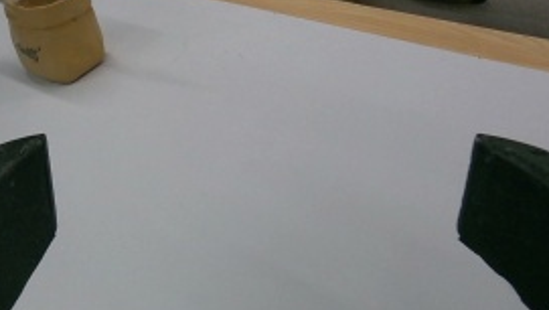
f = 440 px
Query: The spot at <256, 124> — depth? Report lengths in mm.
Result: That's 337 mm.
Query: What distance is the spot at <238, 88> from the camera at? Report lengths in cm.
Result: 37.0 cm, roughly.
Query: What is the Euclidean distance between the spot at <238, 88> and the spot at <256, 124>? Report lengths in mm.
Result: It's about 50 mm.
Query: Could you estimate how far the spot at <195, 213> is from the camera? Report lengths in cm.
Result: It's 27.6 cm away.
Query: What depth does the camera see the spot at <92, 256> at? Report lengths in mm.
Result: 252 mm.
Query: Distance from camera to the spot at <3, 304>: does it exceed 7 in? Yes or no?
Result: no
